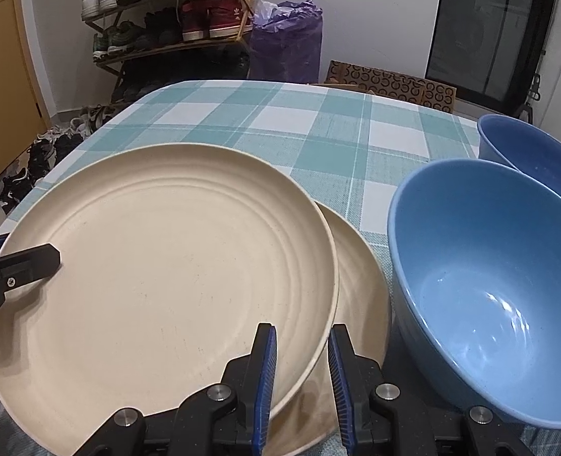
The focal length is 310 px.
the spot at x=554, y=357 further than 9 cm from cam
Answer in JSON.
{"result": true}
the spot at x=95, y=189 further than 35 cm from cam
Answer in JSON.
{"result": false}
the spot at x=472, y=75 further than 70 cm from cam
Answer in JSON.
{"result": true}
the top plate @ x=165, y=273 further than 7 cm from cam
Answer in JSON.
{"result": true}
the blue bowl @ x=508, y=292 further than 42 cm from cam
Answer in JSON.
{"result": false}
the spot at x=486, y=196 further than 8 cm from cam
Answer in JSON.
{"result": true}
